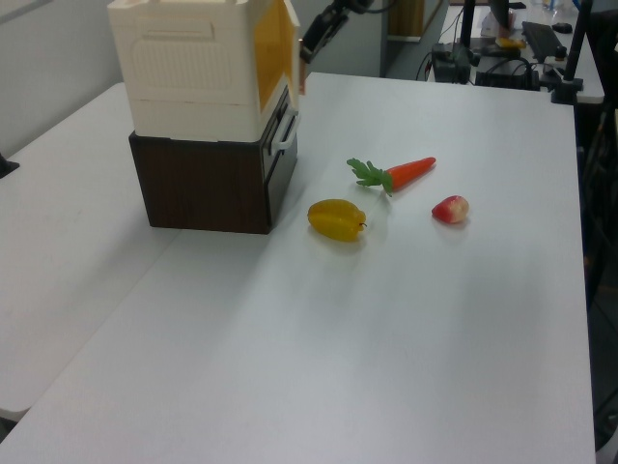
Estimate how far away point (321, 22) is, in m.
0.966
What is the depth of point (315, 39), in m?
1.006
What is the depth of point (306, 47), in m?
1.033
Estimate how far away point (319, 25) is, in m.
0.972
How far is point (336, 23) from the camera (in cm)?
100.1
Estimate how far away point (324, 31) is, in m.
0.973
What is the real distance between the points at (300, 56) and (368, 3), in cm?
14.8
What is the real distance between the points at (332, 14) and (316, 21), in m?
0.031
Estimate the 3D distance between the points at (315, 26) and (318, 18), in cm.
1.6
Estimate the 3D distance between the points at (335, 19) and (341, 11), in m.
0.017
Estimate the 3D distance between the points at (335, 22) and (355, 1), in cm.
5.2
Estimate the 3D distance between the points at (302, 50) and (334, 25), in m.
0.072
